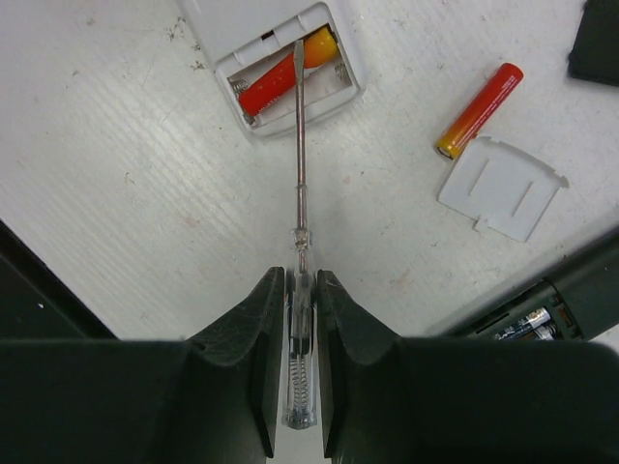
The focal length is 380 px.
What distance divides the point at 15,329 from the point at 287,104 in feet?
0.55

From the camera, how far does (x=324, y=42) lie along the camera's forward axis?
0.14 metres

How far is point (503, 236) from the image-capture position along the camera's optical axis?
6.95 inches

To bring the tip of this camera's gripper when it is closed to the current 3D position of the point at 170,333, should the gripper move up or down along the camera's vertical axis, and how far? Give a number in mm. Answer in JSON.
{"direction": "down", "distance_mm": 31}

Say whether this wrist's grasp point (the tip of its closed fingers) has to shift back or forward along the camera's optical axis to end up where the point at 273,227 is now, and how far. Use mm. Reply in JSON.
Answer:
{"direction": "forward", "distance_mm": 25}

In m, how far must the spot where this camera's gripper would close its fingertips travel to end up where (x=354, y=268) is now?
0.04

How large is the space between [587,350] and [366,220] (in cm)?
14.1

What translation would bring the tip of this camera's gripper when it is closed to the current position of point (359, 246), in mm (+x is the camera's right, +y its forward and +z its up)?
(27, 27, 12)

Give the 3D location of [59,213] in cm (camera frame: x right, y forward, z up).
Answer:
(-11.3, 17.1, 0.8)

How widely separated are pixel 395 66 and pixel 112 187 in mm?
134

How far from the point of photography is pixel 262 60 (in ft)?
0.48

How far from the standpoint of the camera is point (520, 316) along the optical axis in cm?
17.3

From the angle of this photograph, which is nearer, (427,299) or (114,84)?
(114,84)

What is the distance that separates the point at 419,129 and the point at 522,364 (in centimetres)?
14.7

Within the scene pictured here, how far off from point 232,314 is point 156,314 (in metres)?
0.10

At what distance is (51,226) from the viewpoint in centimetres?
17.2

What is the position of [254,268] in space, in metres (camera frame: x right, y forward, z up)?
(-0.025, 0.178, -0.017)

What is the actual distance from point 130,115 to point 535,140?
17.8 cm

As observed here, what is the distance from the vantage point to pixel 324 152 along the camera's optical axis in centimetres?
16.7

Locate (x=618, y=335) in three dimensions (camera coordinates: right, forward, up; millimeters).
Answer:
(156, 188, -53)

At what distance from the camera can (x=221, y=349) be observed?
0.07 meters

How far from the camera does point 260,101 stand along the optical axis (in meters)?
0.15

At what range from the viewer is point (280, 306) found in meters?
0.11
